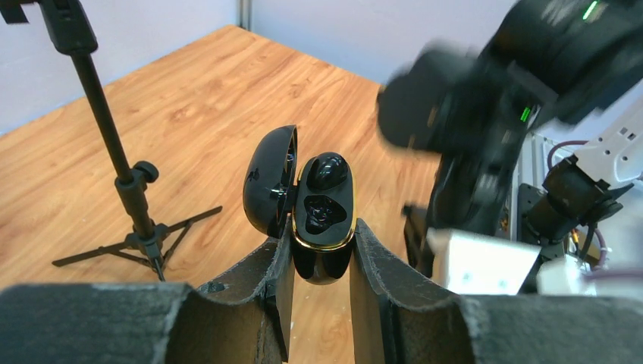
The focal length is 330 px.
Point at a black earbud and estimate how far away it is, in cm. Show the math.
Location: (329, 170)
Edges: (309, 171), (347, 171)
Size in the image = 347 - 309 = 38 px
Physical size: about 1.5 cm
Depth = focal length * physical size / size in the image = 330 * 1.5 / 38 = 13.0 cm
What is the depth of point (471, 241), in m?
0.191
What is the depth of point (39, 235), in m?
0.382
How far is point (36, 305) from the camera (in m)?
0.033
